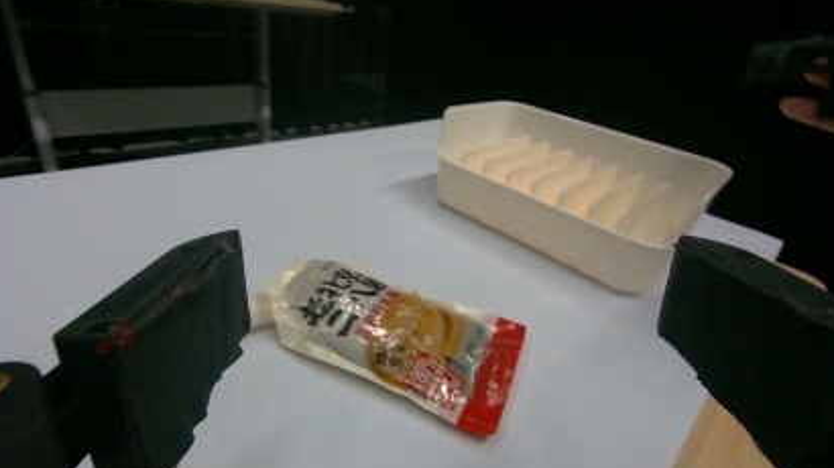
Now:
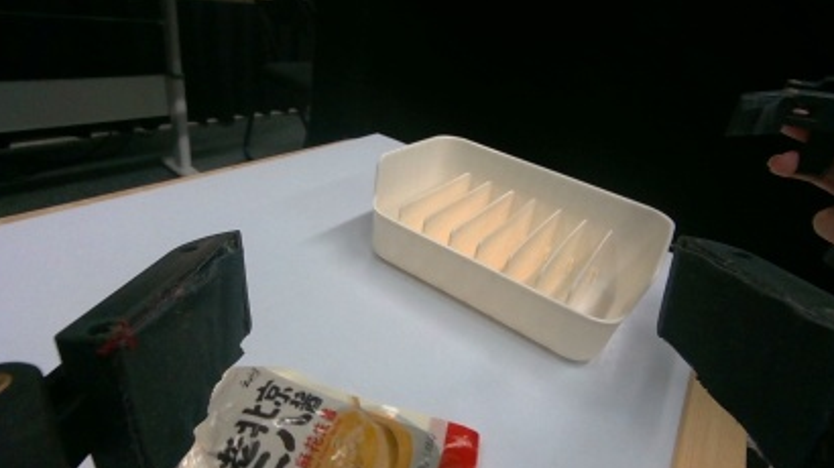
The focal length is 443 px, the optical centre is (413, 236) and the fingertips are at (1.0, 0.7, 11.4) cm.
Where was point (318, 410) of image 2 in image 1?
[383, 290]
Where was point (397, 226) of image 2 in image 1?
[460, 169]
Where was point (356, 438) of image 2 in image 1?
[416, 312]
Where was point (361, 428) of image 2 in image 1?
[420, 307]
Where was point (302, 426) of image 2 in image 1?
[370, 297]
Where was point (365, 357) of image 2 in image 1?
[426, 270]
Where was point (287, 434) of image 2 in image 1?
[358, 300]
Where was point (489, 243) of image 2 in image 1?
[545, 181]
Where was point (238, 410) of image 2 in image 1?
[317, 282]
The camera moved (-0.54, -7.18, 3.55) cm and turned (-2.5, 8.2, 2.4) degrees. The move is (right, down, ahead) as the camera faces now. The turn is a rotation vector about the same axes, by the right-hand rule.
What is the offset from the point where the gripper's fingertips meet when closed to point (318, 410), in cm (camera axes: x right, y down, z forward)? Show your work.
Same point in image 1: (383, 290)
Lens distortion: small
Without the rotation = (383, 290) rotated by (2.5, -8.2, -2.4) degrees = (320, 274)
Shift in y = 274 - 410 = -136 px
Pixels from centre = 274 - 236 = 38 px
Depth = (focal length × move down - pixels from centre × move ahead) / shift = (443 × (-7.18) - 38 × 3.55) / (-136) = (-3180.74 - 134.9) / (-136) = -3315.64 / (-136) = 24.4 cm
Right of the camera = (x - centre x) × depth / focal length = (318 - 413) × 24.4 / 443 = -5.2 cm
Down from the camera = (y - centre y) × depth / focal length = (410 - 236) × 24.4 / 443 = 9.6 cm
Offset = (right, down, depth) - fingertips = (-5.2, 9.6, 24.4) - (1.0, 0.7, 11.4) = (-6.2, 8.9, 13.0) cm
Between the fingers? no
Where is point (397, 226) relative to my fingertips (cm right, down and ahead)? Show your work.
Same point in image 1: (460, 169)
Lens distortion: small
Without the rotation = (460, 169) rotated by (2.5, -8.2, -2.4) degrees = (393, 149)
Shift in y = 149 - 226 = -77 px
Pixels from centre = 149 - 236 = -87 px
Depth = (focal length × move down - pixels from centre × move ahead) / shift = (443 × (-7.18) - (-87) × 3.55) / (-77) = (-3180.74 - (-308.85)) / (-77) = -2871.89 / (-77) = 37.3 cm
Right of the camera = (x - centre x) × depth / focal length = (397 - 413) × 37.3 / 443 = -1.3 cm
Down from the camera = (y - centre y) × depth / focal length = (226 - 236) × 37.3 / 443 = -0.8 cm
Offset = (right, down, depth) - fingertips = (-1.3, -0.8, 37.3) - (1.0, 0.7, 11.4) = (-2.3, -1.5, 25.9) cm
Between the fingers? no
